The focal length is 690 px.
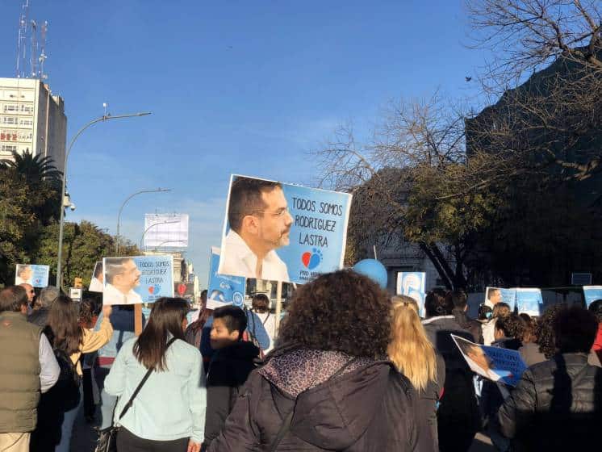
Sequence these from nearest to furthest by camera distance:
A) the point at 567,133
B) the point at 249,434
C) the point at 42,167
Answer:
the point at 249,434, the point at 567,133, the point at 42,167

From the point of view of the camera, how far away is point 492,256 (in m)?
27.6

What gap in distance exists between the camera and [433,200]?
24.8 meters

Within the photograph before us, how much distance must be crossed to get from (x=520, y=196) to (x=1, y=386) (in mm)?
21372

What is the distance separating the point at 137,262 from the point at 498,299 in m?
7.53

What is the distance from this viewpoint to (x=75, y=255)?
147ft

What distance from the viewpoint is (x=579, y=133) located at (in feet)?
59.1

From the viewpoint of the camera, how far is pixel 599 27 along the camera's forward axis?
52.8 ft

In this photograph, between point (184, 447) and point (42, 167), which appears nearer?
point (184, 447)

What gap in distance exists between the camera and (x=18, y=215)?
107ft

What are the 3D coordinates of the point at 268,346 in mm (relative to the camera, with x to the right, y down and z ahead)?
(-350, 1291, 7332)

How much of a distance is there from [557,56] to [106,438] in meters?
15.6

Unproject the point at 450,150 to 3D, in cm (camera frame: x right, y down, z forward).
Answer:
(553, -279, 2531)

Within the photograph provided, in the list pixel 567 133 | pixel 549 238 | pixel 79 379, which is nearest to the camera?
pixel 79 379

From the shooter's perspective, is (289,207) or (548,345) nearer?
(548,345)

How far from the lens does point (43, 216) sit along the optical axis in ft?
139

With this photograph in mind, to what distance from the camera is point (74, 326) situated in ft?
19.9

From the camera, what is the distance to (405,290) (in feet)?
50.8

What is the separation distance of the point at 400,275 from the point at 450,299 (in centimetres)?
930

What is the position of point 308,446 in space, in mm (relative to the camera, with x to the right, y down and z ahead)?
(26, 745, 2312)

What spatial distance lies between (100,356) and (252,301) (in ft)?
6.36

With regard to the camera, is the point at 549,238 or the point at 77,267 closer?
the point at 549,238

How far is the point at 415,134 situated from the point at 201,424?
71.3ft
